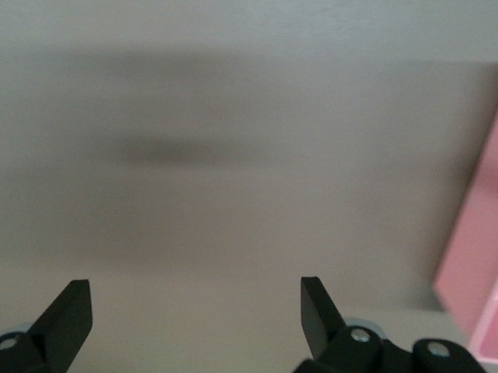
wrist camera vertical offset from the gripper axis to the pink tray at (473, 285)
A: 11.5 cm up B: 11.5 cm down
B
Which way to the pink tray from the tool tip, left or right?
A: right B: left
A
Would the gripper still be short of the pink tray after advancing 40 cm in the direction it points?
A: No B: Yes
A
